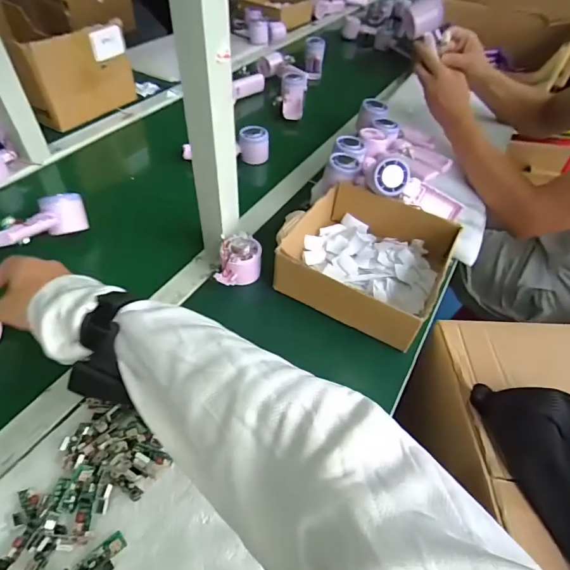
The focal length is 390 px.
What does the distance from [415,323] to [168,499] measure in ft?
1.033

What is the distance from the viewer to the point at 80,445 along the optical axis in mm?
365

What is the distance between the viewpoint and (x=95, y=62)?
78.7cm

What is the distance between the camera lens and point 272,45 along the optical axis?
1.172 metres

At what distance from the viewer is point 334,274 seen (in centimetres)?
54.0

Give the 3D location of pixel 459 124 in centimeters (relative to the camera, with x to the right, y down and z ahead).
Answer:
(31.9, -29.3, 70.7)

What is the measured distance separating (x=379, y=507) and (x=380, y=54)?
135.8 centimetres

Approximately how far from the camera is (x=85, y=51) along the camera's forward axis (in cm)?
76.0

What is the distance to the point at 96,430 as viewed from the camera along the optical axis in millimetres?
374

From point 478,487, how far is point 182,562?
30.0 cm

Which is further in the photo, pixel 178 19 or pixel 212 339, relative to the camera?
pixel 178 19

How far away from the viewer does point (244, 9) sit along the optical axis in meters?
1.269

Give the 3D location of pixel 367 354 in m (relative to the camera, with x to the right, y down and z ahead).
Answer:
(0.110, 0.093, 0.515)

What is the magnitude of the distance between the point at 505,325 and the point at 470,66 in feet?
1.764

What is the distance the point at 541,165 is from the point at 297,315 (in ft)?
3.944

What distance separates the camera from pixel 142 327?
0.967 feet

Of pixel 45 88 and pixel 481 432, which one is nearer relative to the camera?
pixel 481 432

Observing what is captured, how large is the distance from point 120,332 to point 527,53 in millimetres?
1222

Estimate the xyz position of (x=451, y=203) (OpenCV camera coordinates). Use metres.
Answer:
(0.260, -0.127, 0.604)

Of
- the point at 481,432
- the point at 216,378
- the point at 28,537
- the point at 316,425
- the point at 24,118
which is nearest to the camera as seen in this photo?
the point at 316,425

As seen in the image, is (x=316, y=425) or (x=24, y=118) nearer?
(x=316, y=425)

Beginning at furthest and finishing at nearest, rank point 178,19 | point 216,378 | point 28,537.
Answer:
point 178,19 → point 28,537 → point 216,378

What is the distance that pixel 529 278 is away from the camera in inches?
31.03
